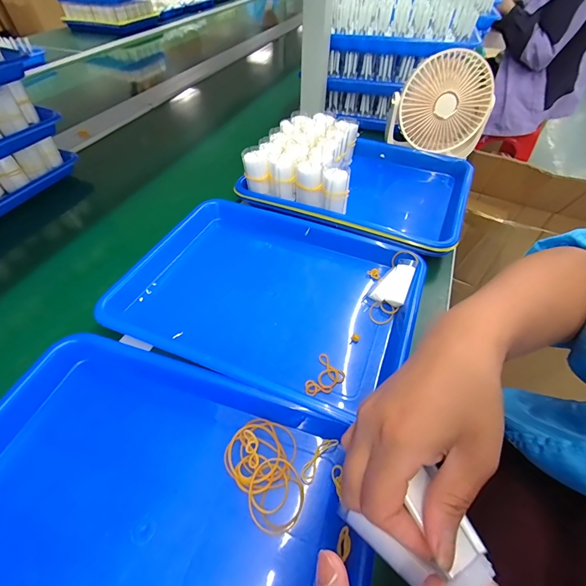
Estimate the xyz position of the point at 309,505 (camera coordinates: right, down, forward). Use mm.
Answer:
(13, 170, 253)

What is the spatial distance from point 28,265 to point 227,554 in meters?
0.588

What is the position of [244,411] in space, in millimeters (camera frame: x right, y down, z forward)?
(-46, 112, 298)

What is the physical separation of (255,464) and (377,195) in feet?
1.769

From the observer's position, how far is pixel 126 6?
3.842 feet

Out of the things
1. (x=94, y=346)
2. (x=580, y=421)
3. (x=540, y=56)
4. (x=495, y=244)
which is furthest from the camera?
(x=540, y=56)

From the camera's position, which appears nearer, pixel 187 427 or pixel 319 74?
pixel 187 427

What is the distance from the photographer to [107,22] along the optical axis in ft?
3.866

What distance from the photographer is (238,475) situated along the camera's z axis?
263mm

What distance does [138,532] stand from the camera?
243mm

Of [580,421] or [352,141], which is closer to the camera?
[580,421]

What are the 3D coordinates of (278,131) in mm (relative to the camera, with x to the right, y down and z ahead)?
(-23, -256, 502)

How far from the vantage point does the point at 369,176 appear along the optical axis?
2.006 feet

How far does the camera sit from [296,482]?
0.858 feet

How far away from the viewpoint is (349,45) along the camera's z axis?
0.595m

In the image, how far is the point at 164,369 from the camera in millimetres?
310

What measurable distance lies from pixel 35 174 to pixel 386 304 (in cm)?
59.8

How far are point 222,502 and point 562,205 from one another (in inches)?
41.20

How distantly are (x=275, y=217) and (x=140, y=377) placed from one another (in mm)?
273

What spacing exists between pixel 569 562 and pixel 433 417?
14.6 centimetres

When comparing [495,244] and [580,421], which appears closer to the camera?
[580,421]

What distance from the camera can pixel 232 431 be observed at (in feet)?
0.953

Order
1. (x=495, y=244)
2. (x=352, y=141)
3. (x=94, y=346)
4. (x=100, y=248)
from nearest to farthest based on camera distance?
1. (x=94, y=346)
2. (x=352, y=141)
3. (x=495, y=244)
4. (x=100, y=248)
